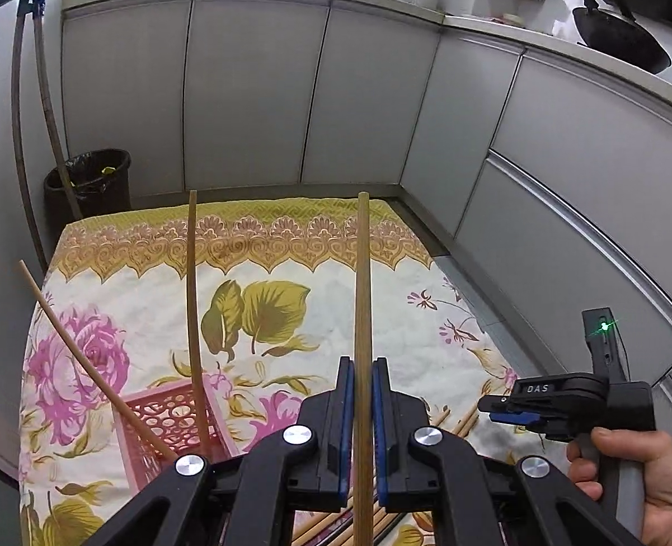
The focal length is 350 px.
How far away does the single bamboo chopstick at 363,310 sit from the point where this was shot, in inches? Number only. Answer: 5.3
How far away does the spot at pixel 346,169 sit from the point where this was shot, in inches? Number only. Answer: 47.2
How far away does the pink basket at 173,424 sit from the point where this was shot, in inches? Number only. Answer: 8.9
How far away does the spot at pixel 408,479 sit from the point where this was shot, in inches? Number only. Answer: 2.6
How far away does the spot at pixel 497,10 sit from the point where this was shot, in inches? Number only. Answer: 42.2
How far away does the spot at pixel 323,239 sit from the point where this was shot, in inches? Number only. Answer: 21.1
